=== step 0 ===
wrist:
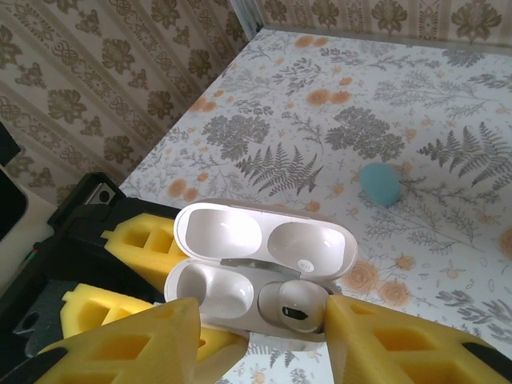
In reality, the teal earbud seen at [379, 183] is 2 inches wide.
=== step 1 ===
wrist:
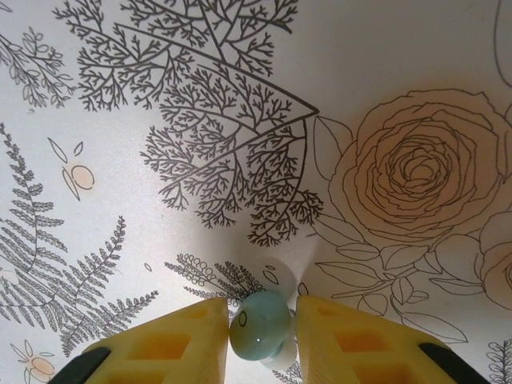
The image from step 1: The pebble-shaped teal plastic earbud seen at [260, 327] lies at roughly 3 inches from the camera.
